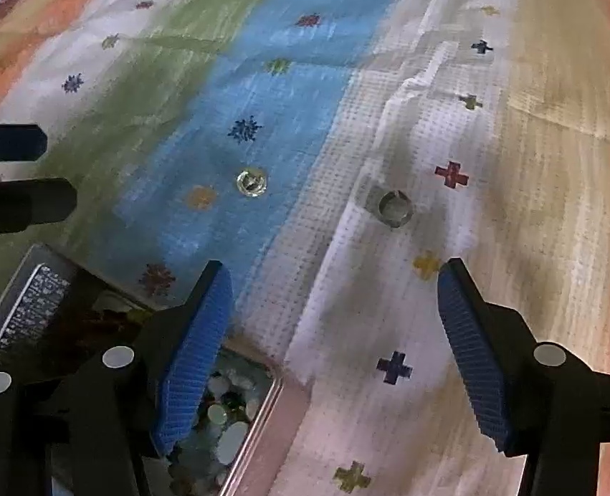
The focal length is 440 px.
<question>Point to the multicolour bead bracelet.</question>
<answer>I'd need a view that shows the multicolour bead bracelet, and this one doesn't.</answer>
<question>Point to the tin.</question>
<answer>(264, 428)</answer>
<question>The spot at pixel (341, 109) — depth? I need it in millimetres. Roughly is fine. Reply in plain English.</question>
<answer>That's 276 mm.</answer>
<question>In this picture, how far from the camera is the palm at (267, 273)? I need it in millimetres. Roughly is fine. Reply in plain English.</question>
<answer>I don't see any palm in this image.</answer>
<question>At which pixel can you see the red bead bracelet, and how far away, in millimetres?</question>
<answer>No red bead bracelet in view, so I can't say.</answer>
